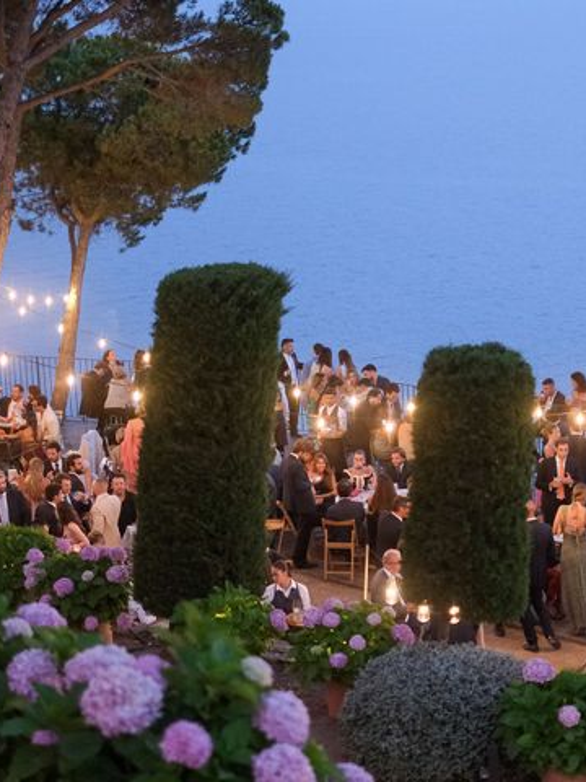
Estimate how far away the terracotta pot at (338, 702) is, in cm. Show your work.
Edge pixels: (340, 682), (329, 718)
Actual span ≈ 24.2 cm
Apparent span = √((340 - 329)² + (718 - 682)²) = 38 px
Focal length ≈ 1480 px
Distance from the camera = focal length × actual span / apparent span = 1480 × 24.2 / 38 = 942.5 cm
